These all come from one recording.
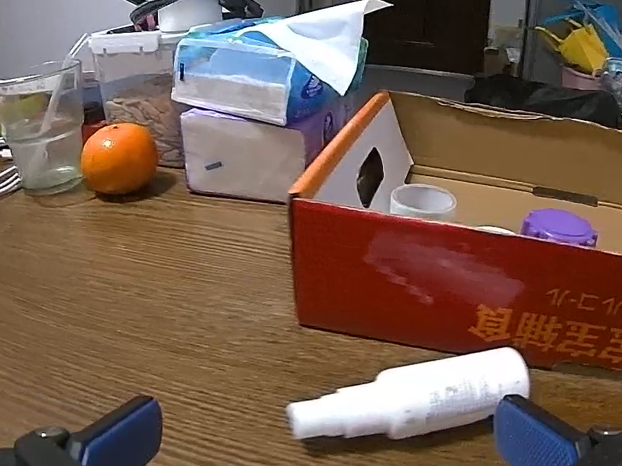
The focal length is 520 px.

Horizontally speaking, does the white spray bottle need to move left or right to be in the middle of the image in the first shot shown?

left

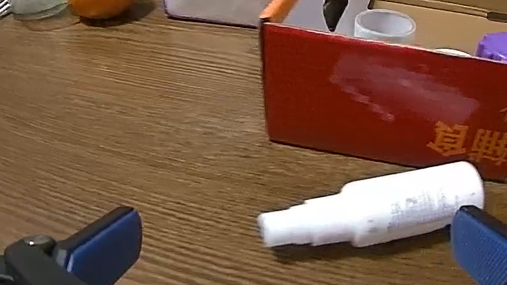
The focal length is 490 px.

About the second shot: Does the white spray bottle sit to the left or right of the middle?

right

